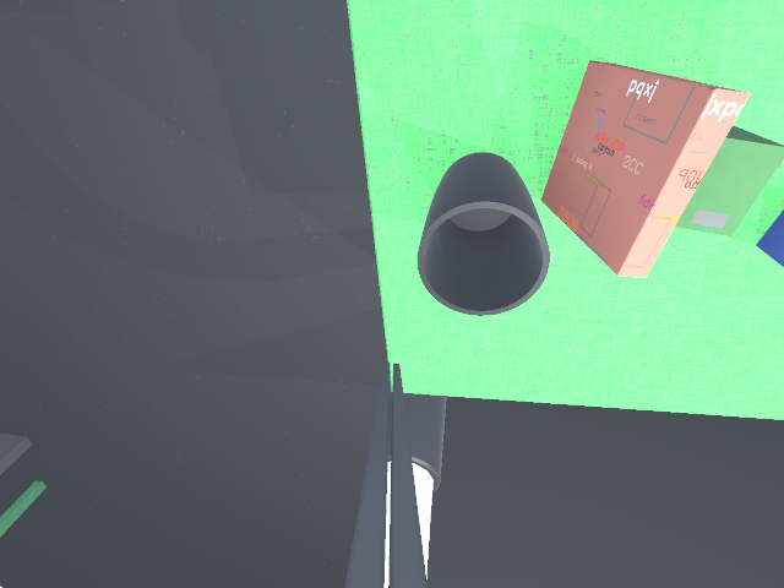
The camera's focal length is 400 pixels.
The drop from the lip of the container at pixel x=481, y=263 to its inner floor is 4.1 inches.
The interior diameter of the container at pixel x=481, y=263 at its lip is 2.5 inches.
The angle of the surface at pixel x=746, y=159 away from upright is 90°.
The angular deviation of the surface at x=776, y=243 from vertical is 0°.
